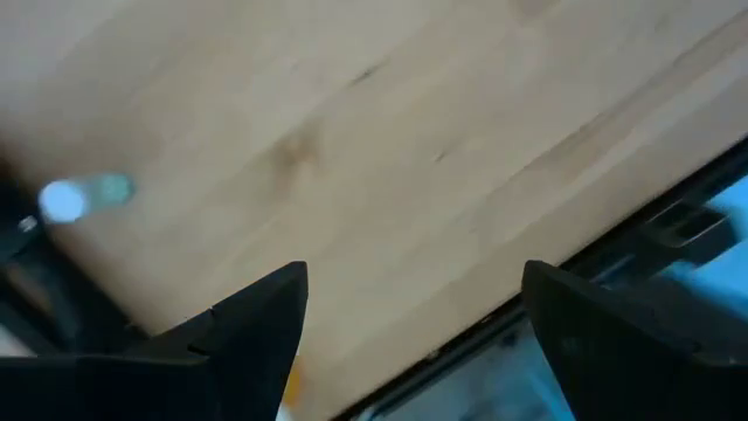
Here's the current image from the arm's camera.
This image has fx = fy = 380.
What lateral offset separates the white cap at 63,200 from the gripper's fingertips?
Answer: 21.8 cm left.
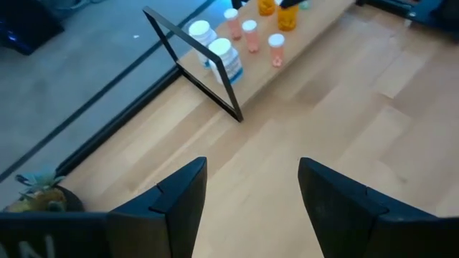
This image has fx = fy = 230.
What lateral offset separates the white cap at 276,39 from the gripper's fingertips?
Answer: 6.6 cm right.
